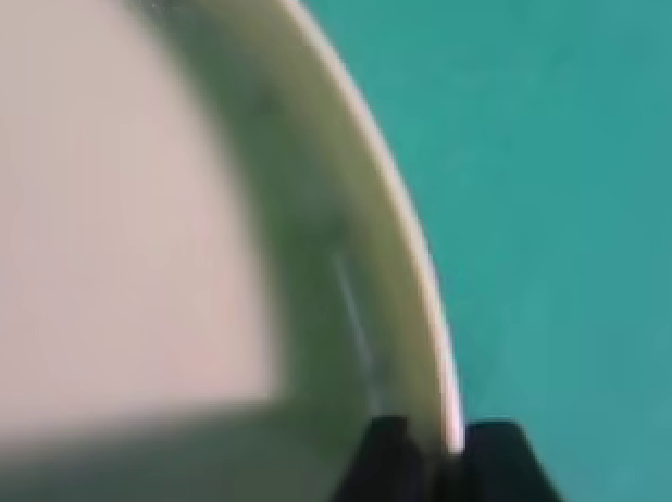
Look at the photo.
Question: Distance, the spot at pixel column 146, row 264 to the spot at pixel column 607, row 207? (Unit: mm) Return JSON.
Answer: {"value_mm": 80}

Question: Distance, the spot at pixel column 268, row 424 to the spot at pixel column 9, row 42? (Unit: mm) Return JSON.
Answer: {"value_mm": 59}

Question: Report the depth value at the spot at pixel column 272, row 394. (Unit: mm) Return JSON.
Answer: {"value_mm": 138}

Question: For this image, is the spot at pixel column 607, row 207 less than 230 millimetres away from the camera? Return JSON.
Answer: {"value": true}

